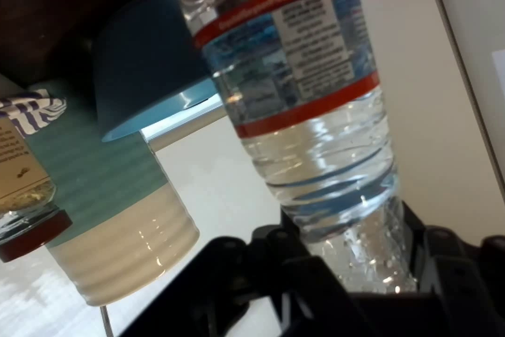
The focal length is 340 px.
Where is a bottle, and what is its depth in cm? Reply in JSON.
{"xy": [287, 53], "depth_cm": 10.4}
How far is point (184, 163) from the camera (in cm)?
103.4
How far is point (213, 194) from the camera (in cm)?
109.6
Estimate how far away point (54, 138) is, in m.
0.28
